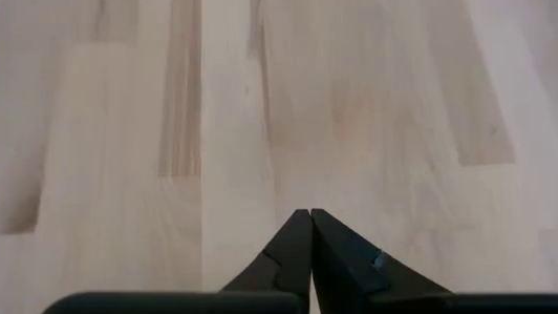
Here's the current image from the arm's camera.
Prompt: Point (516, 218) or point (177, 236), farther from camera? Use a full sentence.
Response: In this photo, of point (516, 218) and point (177, 236), the more distant one is point (516, 218).

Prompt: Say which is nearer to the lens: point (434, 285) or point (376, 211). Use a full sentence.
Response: Looking at point (434, 285) and point (376, 211), what sits nearer the lens is point (434, 285).

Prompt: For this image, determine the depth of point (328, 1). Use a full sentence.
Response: Point (328, 1) sits 11.2 inches from the camera.

